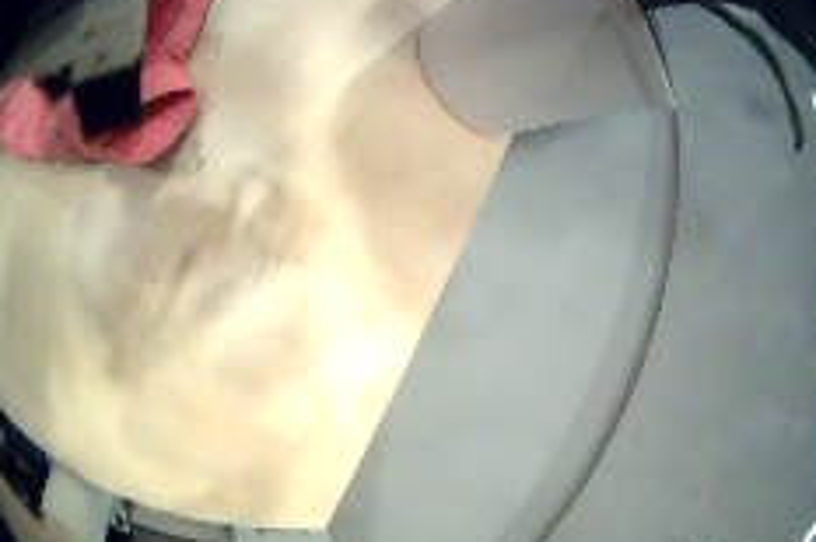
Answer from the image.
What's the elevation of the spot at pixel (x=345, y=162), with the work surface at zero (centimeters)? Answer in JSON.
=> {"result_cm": 0.0}
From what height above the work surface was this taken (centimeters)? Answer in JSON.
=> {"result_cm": 22.6}
